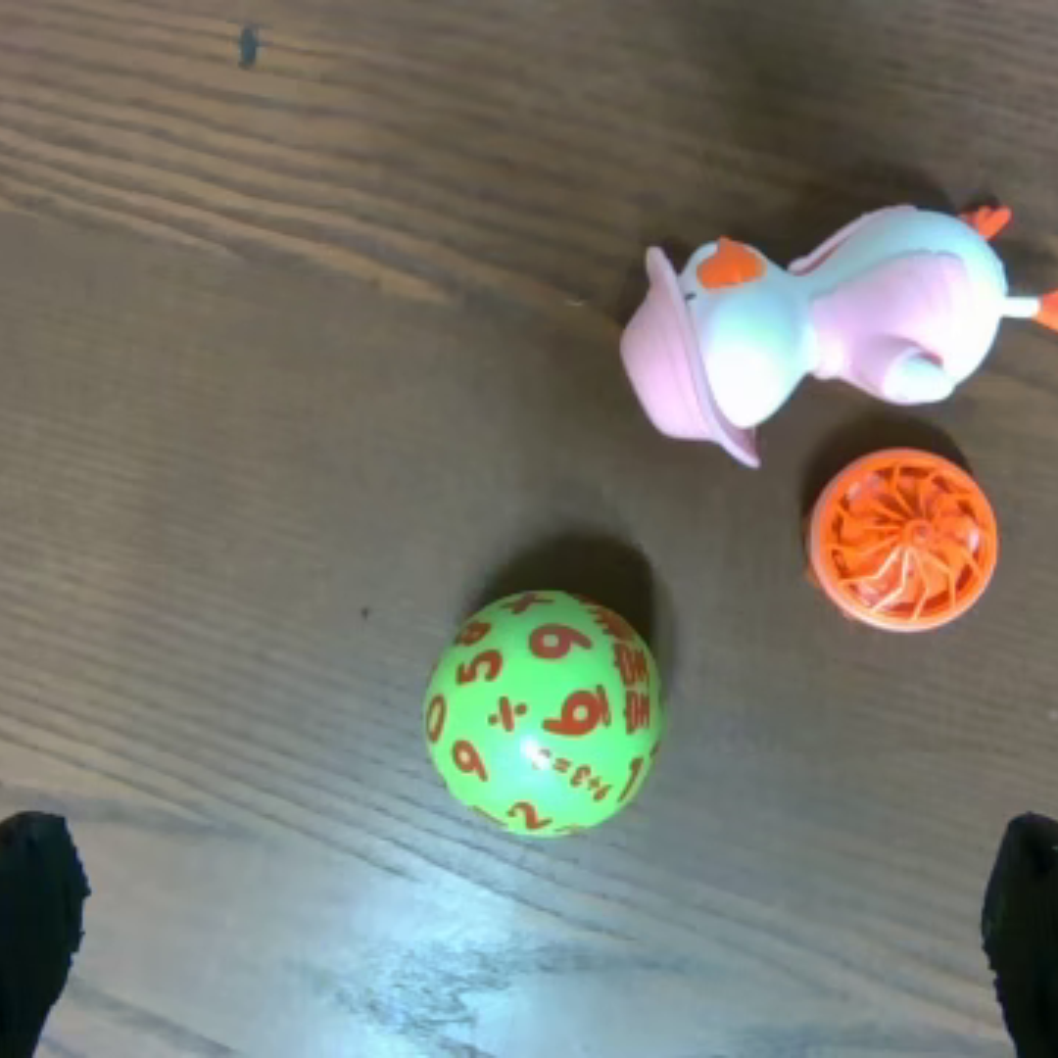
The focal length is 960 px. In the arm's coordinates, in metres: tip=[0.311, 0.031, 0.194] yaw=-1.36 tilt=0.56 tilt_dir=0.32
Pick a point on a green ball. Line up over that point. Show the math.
Green ball: at (545, 706)
Spot straight below the gripper: (548, 722)
Gap right in the picture ≈ 0.000 m
Gap up in the picture ≈ 0.004 m
Picture right, in the arm's axes = (cos(yaw), sin(yaw)) = (cos(-1.36), sin(-1.36)) = (0.209, -0.978)
Picture up, in the arm's axes = (-sin(yaw), cos(yaw)) = (0.978, 0.209)
Move = gap right × picture right + gap up × picture up = 0.000 × (0.209, -0.978) + 0.004 × (0.978, 0.209) = (0.004, 0.001) m
New position = tip + move = (0.311, 0.031) + (0.004, 0.001) = (0.315, 0.032) m
Distance to move = √(0.004² + 0.001²) = 0.004 m
Already lined up (within 0.02 m)? 0.004 < 0.02, so yes
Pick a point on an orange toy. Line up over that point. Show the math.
Orange toy: at (903, 527)
Spot straight below the gripper: (548, 722)
Gap right in the picture ≈ 0.099 m
Gap up in the picture ≈ 0.052 m
Picture right, in the arm's axes = (cos(yaw), sin(yaw)) = (cos(-1.36), sin(-1.36)) = (0.209, -0.978)
Picture up, in the arm's axes = (-sin(yaw), cos(yaw)) = (0.978, 0.209)
Move = gap right × picture right + gap up × picture up = 0.099 × (0.209, -0.978) + 0.052 × (0.978, 0.209) = (0.072, -0.086) m
New position = tip + move = (0.311, 0.031) + (0.072, -0.086) = (0.383, -0.055) m
Distance to move = √(0.072² + (-0.086)²) = 0.112 m
Already lined up (within 0.02 m)? 0.112 ≥ 0.02, so no
